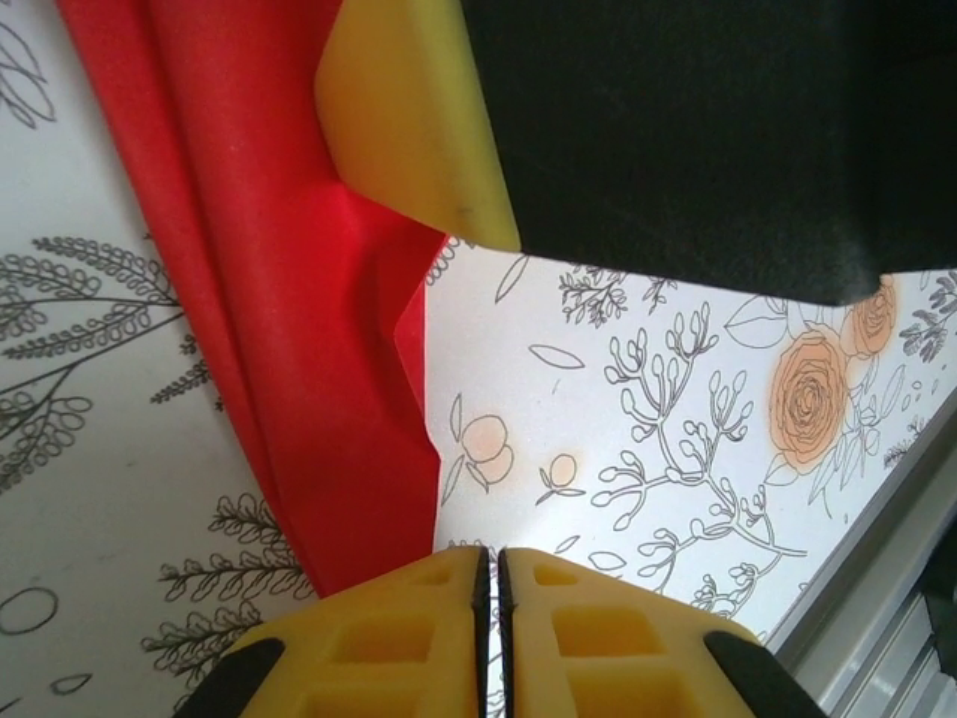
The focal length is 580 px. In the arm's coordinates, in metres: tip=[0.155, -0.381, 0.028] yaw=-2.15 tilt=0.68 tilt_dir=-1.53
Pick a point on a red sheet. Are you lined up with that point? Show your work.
Red sheet: pixel (296, 275)
Where the gripper would land, going straight down: (453, 546)
Error right in the picture ≈ -0.026 m
Error up in the picture ≈ 0.047 m
Picture right, in the arm's axes = (cos(yaw), sin(yaw)) = (cos(-2.15), sin(-2.15)) = (-0.547, -0.837)
Picture up, in the arm's axes = (-sin(yaw), cos(yaw)) = (0.837, -0.547)
Move = error right × picture right + error up × picture up = -0.026 × (-0.547, -0.837) + 0.047 × (0.837, -0.547) = (0.054, -0.004) m
Target = tip + move = (0.155, -0.381) + (0.054, -0.004) = (0.209, -0.385) m
Distance to move = √(0.054² + (-0.004)²) = 0.054 m
Lined up (within 0.02 m)? 0.054 ≥ 0.02, so no
